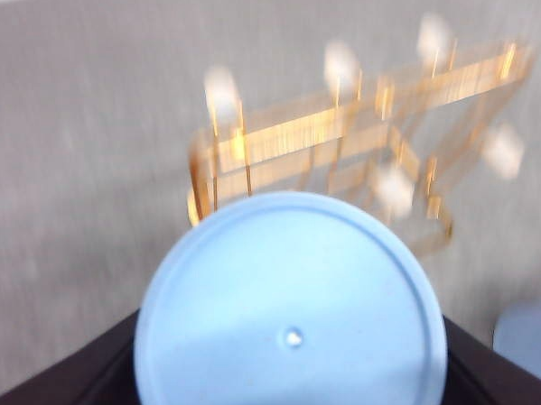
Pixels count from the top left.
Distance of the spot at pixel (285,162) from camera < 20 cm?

No

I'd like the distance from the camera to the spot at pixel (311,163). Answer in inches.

16.5

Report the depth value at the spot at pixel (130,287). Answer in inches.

13.9

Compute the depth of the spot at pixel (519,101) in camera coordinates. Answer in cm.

47.8

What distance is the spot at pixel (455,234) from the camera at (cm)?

39.8

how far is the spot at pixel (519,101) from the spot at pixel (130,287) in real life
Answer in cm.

47.2

